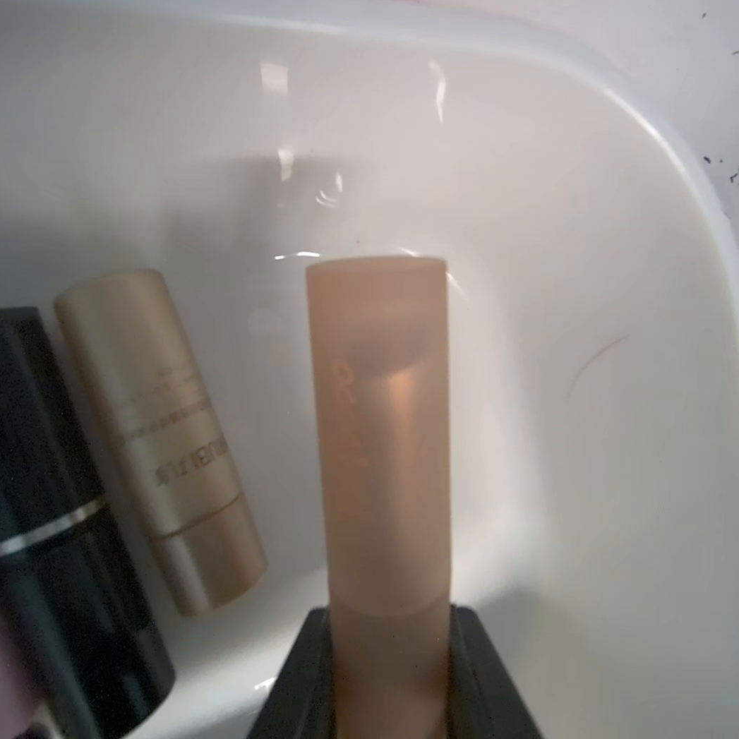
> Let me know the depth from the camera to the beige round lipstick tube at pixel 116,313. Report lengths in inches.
3.6
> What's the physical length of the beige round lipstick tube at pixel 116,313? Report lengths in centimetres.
6.6
